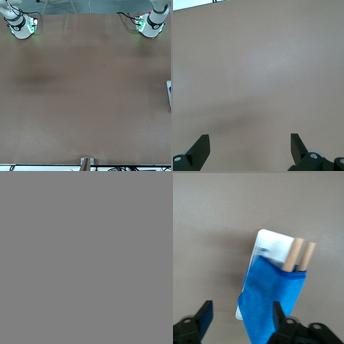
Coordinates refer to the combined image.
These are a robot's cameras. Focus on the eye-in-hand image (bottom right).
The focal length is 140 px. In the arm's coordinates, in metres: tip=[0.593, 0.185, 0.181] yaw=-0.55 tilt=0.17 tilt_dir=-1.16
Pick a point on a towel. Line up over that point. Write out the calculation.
Towel: at (273, 294)
Where the gripper would land: (236, 271)
Error right in the image ~ 0.055 m
Error up in the image ~ -0.008 m
Image right, in the arm's axes = (cos(yaw), sin(yaw)) = (cos(-0.55), sin(-0.55)) = (0.853, -0.523)
Image up, in the arm's axes = (-sin(yaw), cos(yaw)) = (0.523, 0.853)
Move = error right * image right + error up * image up = 0.055 * (0.853, -0.523) + (-0.008) * (0.523, 0.853) = (0.043, -0.036) m
Goal = tip + move = (0.593, 0.185) + (0.043, -0.036) = (0.636, 0.149) m
Length of the move = sqrt(0.043**2 + (-0.036)**2) = 0.056 m
Lined up to begin with (within 0.02 m)? 0.056 >= 0.02, so no
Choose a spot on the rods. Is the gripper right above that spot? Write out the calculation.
Rods: at (293, 254)
Where the gripper would land: (236, 271)
Error right in the image ~ 0.084 m
Error up in the image ~ 0.060 m
Image right, in the arm's axes = (cos(yaw), sin(yaw)) = (cos(-0.55), sin(-0.55)) = (0.853, -0.523)
Image up, in the arm's axes = (-sin(yaw), cos(yaw)) = (0.523, 0.853)
Move = error right * image right + error up * image up = 0.084 * (0.853, -0.523) + 0.060 * (0.523, 0.853) = (0.103, 0.007) m
Goal = tip + move = (0.593, 0.185) + (0.103, 0.007) = (0.696, 0.192) m
Length of the move = sqrt(0.103**2 + 0.007**2) = 0.103 m
Lined up (within 0.02 m)? 0.103 >= 0.02, so no
